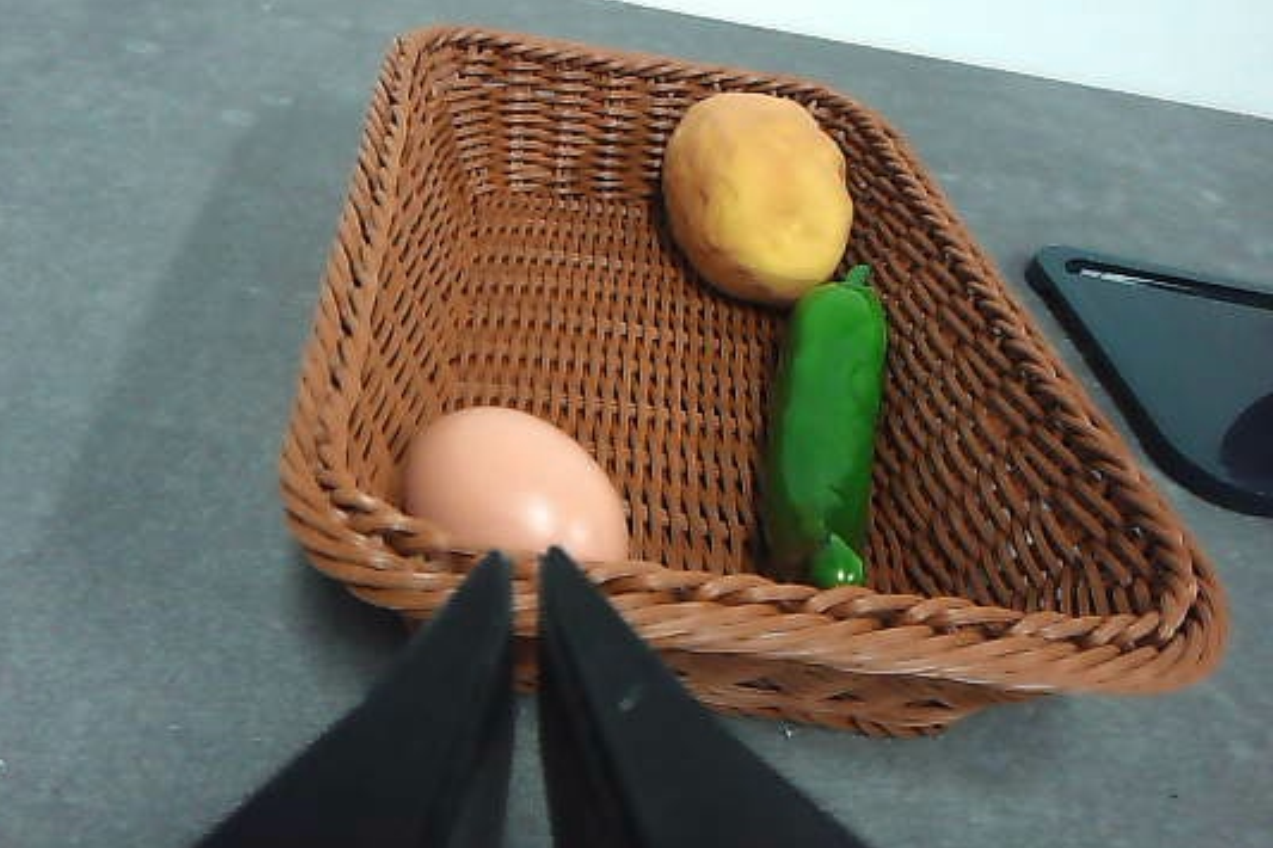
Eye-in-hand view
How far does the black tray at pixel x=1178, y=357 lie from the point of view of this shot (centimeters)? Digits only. 43.4
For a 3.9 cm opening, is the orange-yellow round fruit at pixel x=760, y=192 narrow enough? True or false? false
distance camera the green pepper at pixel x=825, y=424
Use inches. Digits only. 11.8
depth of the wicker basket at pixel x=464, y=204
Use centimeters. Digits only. 41.2
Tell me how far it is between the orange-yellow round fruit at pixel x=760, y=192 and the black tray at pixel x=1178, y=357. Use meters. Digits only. 0.201
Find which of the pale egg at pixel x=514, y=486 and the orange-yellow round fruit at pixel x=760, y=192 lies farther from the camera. orange-yellow round fruit
